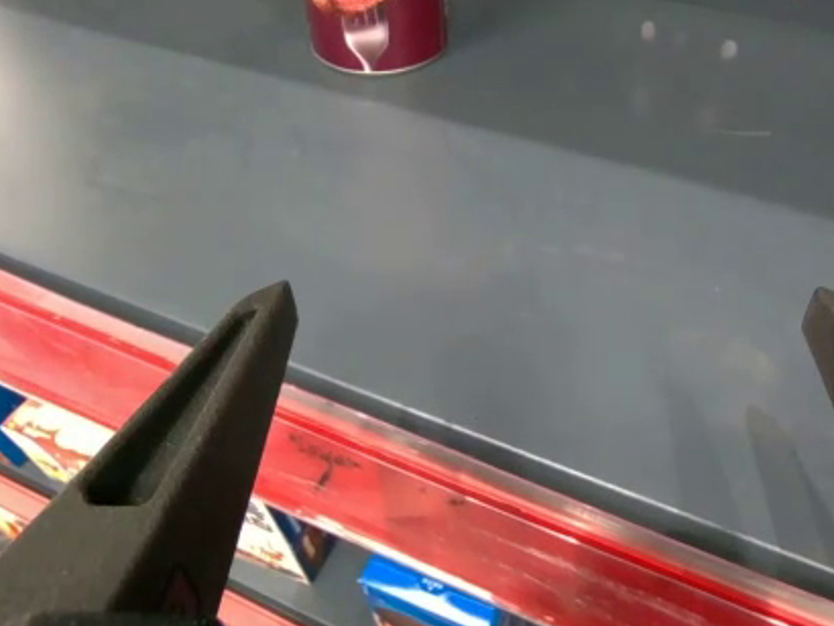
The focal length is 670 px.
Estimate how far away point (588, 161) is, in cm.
25.4
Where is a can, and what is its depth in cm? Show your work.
Location: (377, 1)
Edges: (310, 18), (444, 18)
Span in the image = 444 - 310 = 134 px
Actual span ~ 5.7 cm
Distance = focal length * actual span / span in the image = 670 * 5.7 / 134 = 28.5 cm
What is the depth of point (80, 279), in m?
0.209
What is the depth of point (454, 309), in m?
0.205
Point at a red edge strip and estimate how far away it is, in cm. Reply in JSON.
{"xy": [647, 600], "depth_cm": 16.7}
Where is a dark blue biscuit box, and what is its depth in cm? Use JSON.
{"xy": [440, 622], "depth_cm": 43.3}
